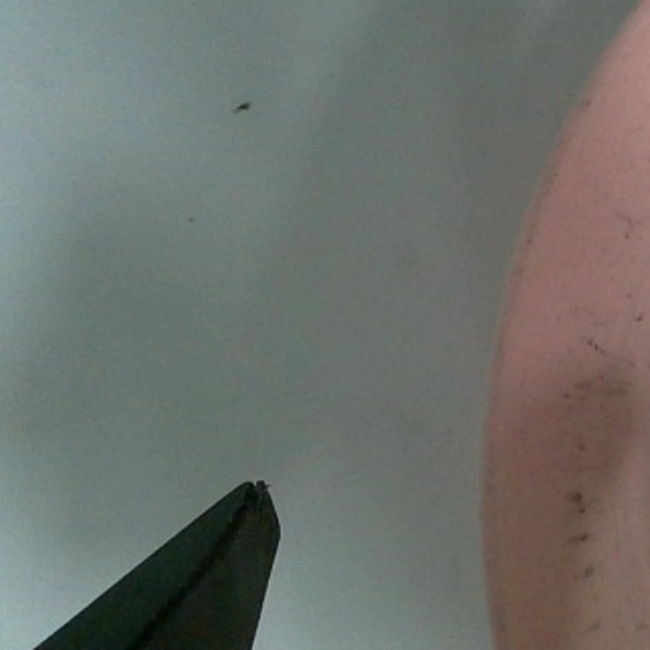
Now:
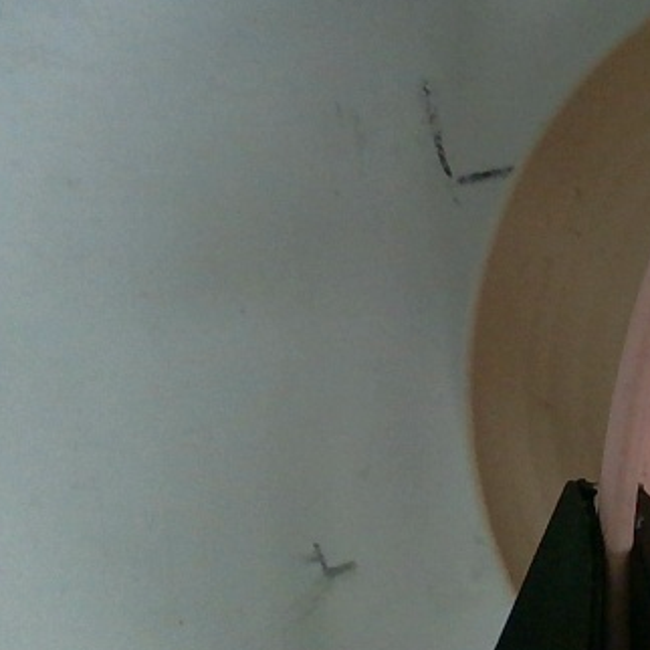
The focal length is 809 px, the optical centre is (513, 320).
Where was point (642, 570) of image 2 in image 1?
on the gripper
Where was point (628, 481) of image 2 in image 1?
moved
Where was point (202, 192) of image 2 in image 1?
out of view
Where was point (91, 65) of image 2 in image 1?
out of view
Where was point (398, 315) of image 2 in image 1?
out of view
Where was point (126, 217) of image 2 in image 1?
out of view
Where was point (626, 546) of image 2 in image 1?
on the gripper
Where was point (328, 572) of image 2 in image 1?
out of view
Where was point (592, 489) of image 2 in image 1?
on the gripper
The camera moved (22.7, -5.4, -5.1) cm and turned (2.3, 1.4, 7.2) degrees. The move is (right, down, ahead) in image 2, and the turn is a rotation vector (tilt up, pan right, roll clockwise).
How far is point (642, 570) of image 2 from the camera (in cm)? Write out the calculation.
In image 1: it moves with the camera, so can't triangulate
Depth by eye: about 8.2 cm
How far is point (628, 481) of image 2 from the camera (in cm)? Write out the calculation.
In image 1: it moved, so can't triangulate
Depth by eye: about 9.2 cm
